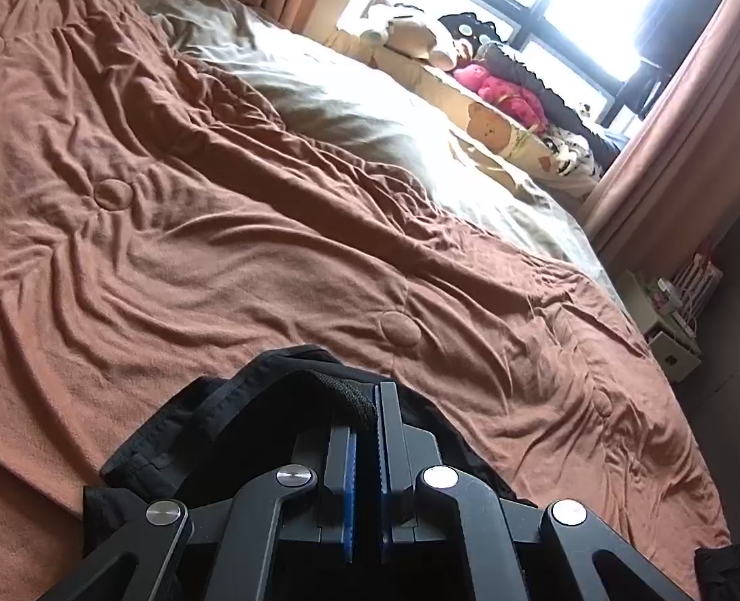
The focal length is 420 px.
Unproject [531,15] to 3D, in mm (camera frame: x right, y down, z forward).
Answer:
(918, -1578, 1819)

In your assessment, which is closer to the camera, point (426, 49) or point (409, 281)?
point (409, 281)

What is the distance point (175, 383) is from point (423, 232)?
1.606 feet

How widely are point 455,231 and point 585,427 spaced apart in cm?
42.6

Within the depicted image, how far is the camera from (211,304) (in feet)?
1.342

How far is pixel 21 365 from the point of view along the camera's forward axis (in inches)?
9.69

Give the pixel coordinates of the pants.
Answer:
[235,413]

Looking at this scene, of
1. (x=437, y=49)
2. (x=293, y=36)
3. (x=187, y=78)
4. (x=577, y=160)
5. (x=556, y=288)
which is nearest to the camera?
(x=187, y=78)

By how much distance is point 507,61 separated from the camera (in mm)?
1487

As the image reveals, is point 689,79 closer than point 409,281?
No

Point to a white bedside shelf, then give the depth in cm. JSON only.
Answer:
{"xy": [669, 316], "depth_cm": 137.5}

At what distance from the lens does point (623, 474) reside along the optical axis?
1.724 feet

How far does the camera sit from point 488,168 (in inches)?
47.14

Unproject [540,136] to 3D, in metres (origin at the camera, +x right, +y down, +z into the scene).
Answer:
(0.687, -0.651, 1.488)

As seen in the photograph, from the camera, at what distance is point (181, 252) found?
43.3 cm

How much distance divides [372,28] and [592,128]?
1028 millimetres

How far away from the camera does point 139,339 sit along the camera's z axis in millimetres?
337

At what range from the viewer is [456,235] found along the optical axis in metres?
0.770

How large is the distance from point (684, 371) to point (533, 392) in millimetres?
1417
